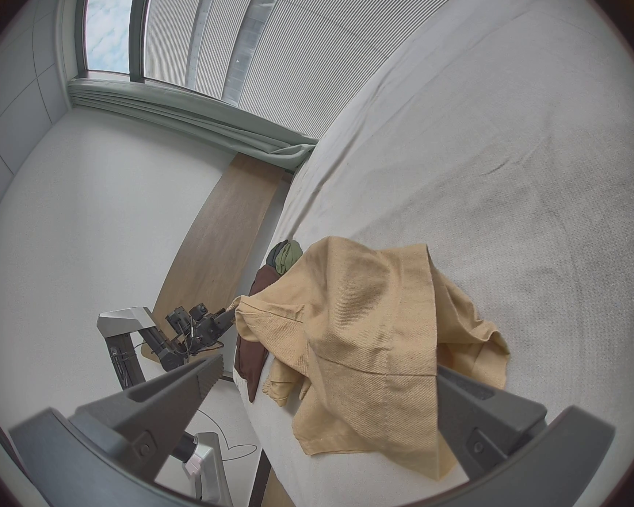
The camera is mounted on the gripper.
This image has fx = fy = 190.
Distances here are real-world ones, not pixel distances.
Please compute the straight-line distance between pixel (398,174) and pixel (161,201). ~134 centimeters
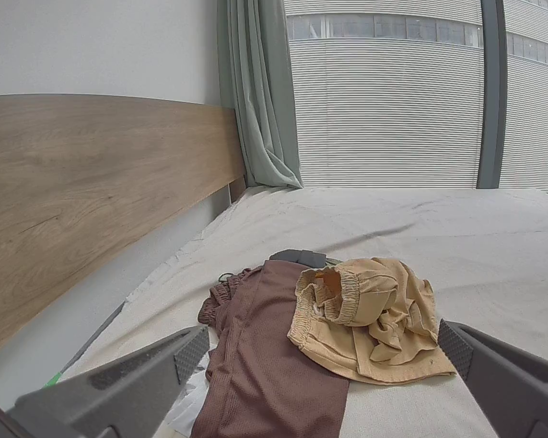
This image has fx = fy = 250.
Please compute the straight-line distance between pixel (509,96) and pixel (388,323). ~170 centimeters
